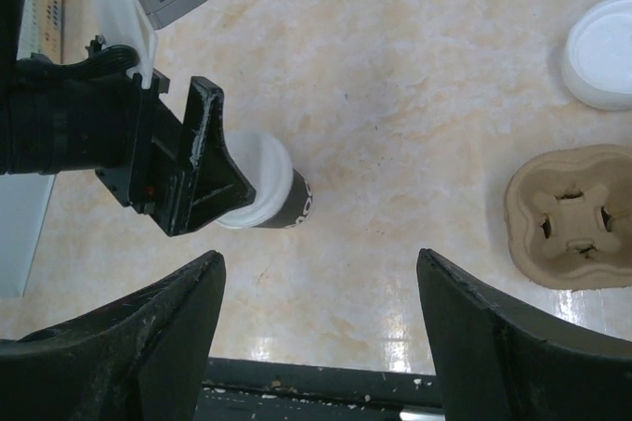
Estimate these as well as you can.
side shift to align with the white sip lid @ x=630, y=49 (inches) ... 10.4 to the right
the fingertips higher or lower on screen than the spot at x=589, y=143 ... lower
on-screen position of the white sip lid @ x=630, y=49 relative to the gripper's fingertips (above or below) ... above
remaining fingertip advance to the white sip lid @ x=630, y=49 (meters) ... 0.241
